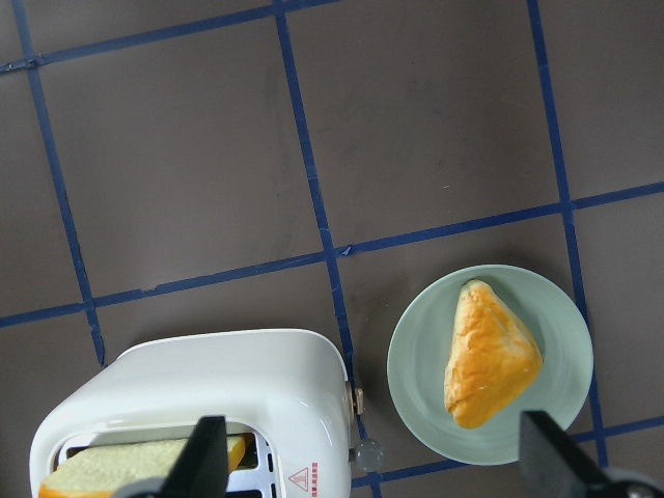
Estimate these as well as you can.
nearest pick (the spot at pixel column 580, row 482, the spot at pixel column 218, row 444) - The spot at pixel column 580, row 482
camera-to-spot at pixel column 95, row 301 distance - 47.5 cm
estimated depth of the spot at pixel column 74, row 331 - 47.9 cm
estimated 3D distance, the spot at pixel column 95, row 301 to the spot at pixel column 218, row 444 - 40.0 cm
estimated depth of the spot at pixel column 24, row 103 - 45.5 cm
